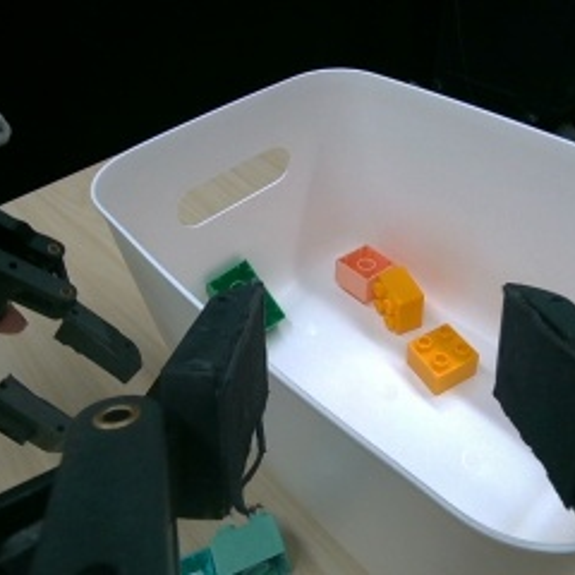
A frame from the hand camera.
Prompt: how far away is the orange brick at 439,353 from the camera in this shot
A) 99.3 centimetres
B) 67.8 centimetres
C) 46.2 centimetres
D) 31.5 centimetres
Response: D

Prompt: Any idea how wide the orange brick at 439,353 is?
A) 3.6 centimetres
B) 1.8 centimetres
C) 0.9 centimetres
D) 7.5 centimetres
Response: A

